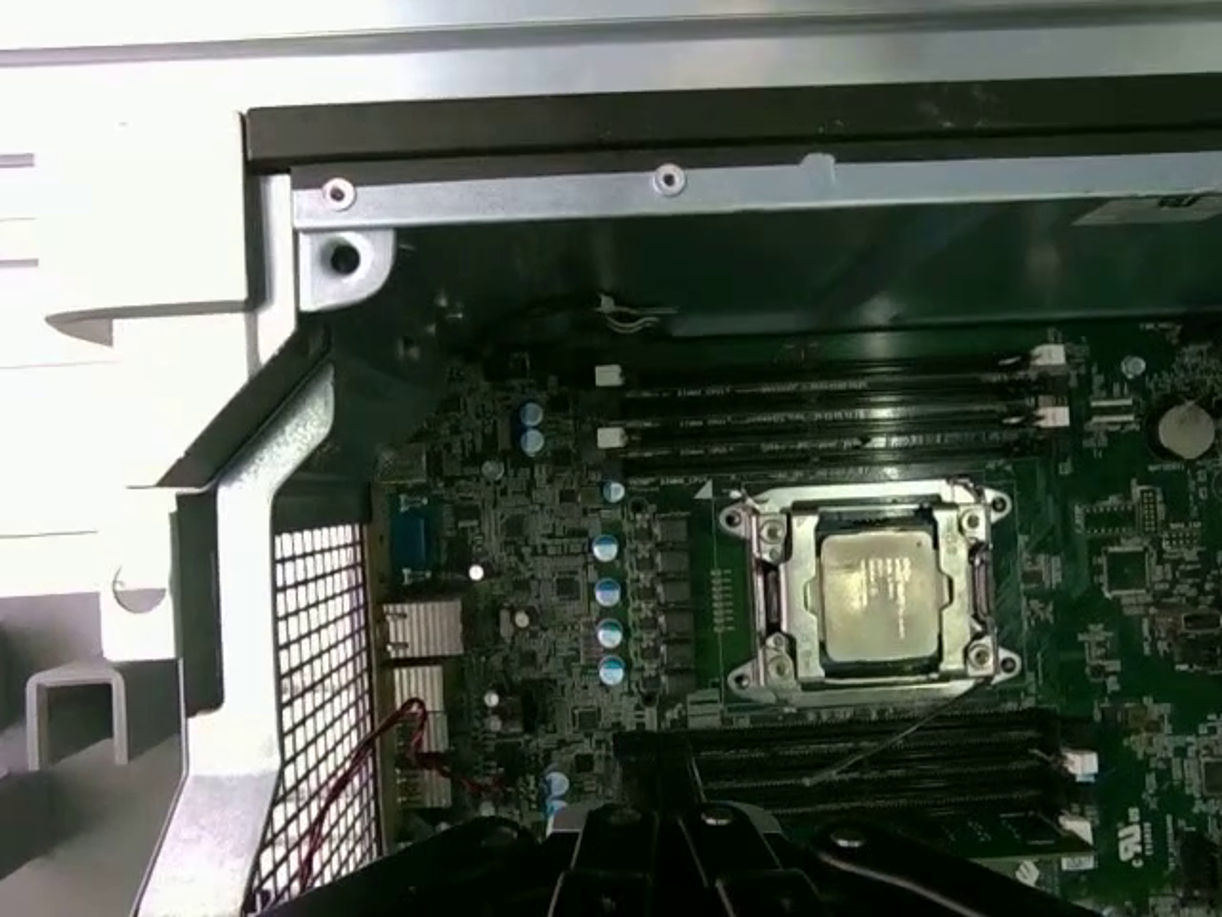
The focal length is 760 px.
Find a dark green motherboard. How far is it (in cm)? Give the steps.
Pixel: (554, 507)
Edges: (800, 341), (800, 831)
Span in pixels = 831 − 341 = 490 px
True span ≈ 16.9 cm
Depth = focal length × true span / span in pixels = 760 × 16.9 / 490 = 26.2 cm
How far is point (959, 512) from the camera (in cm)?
25.8
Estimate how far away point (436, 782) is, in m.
0.242
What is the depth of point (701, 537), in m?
0.262
